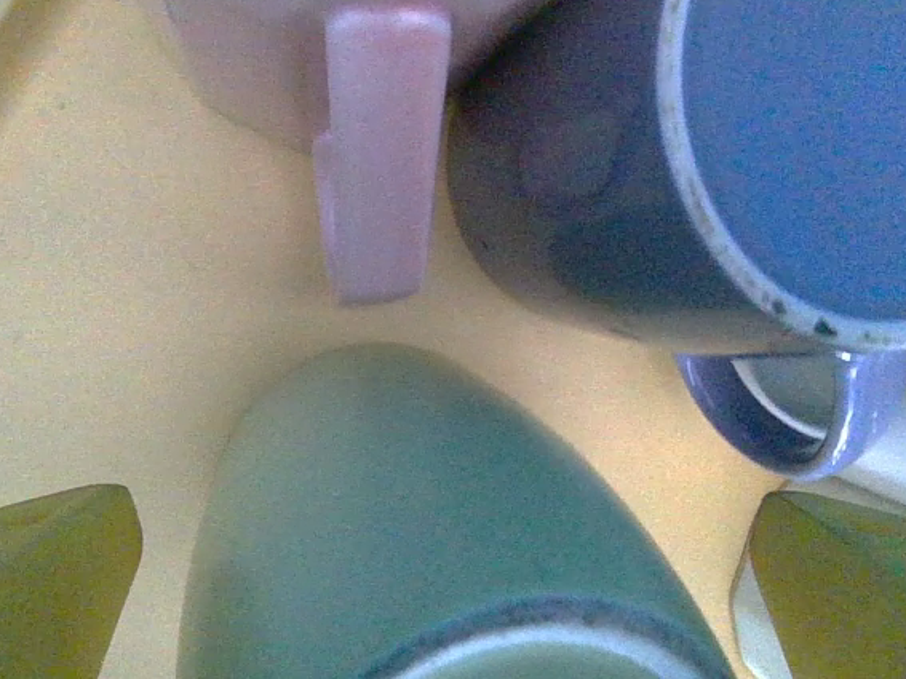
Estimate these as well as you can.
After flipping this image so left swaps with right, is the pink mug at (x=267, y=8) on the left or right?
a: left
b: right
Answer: b
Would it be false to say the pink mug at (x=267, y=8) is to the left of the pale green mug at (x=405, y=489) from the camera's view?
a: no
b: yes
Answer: a
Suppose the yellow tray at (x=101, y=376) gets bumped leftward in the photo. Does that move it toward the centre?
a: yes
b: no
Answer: b
